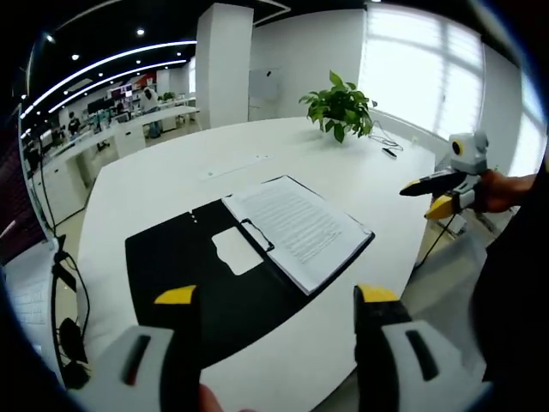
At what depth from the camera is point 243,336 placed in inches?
8.08

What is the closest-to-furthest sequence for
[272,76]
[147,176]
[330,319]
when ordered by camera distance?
[330,319], [147,176], [272,76]

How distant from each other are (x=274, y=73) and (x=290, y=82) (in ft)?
1.368

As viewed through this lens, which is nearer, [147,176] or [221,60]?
[147,176]

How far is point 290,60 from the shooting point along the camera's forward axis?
7.486 ft

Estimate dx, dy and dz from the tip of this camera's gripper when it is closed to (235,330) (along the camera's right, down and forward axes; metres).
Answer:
(-0.063, 0.119, 0.096)

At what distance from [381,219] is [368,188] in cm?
15.4

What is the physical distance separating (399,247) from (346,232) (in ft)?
0.477

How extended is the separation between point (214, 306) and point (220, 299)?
16 millimetres

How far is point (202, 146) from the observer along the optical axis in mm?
769

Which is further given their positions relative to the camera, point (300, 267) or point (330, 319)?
point (300, 267)

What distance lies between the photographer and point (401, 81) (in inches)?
56.61

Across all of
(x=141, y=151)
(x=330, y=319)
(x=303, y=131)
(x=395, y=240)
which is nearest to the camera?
(x=330, y=319)

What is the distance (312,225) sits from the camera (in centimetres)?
38.0

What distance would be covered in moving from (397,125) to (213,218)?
7.831 feet

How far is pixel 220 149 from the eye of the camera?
726 mm

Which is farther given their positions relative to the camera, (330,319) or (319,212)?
(319,212)

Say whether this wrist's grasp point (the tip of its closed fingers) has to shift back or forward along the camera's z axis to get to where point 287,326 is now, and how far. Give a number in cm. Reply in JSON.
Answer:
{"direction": "forward", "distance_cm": 10.6}

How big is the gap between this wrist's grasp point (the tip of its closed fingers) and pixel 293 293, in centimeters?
17.4

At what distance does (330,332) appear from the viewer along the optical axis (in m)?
0.212

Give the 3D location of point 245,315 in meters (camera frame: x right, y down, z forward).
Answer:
(-0.046, 0.162, 0.232)

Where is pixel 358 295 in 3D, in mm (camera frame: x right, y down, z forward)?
(50, 55, 93)

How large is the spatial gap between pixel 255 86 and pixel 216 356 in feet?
12.653

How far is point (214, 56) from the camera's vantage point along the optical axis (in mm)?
1841

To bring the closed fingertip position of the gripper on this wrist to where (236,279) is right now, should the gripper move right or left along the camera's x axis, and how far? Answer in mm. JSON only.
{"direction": "left", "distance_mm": 71}

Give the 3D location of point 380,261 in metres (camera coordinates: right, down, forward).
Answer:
(0.213, 0.113, 0.315)

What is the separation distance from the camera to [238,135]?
91.1 cm
